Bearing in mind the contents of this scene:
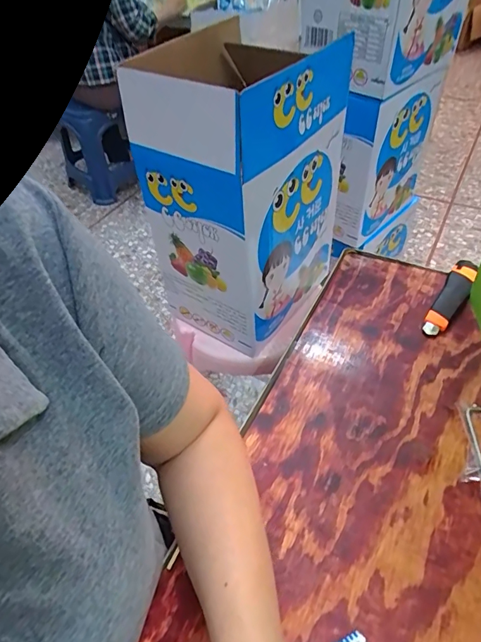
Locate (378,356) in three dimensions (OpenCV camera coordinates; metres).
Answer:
(0.186, 0.048, 0.588)

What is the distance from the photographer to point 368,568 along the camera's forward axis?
1.350 feet

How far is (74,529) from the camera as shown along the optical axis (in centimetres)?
21.7

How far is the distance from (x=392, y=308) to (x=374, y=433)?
0.213 meters

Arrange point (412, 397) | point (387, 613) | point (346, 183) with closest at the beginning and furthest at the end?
point (387, 613)
point (412, 397)
point (346, 183)

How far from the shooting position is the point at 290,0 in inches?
70.04

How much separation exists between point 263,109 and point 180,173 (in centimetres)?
15.3

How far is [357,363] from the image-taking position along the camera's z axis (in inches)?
23.02

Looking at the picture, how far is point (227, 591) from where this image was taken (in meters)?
0.287

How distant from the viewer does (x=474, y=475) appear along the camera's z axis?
461mm

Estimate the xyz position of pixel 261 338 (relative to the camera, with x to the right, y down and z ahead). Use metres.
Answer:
(0.040, 0.034, 0.848)

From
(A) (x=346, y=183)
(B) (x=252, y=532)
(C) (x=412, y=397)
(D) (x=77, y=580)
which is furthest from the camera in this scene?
(A) (x=346, y=183)

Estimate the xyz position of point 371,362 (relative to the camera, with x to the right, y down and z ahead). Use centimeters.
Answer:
(17.6, 5.6, 58.3)

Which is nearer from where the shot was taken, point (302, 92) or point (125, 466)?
point (125, 466)

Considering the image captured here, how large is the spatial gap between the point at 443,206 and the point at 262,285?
1628mm

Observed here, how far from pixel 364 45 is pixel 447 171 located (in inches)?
62.33

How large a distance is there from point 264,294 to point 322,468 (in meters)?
0.356

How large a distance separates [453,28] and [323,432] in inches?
47.08

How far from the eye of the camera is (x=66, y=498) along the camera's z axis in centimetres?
21.9

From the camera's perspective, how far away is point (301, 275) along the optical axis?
34.70 inches

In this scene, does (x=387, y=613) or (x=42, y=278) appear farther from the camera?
(x=387, y=613)

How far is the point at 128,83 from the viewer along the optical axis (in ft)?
1.991
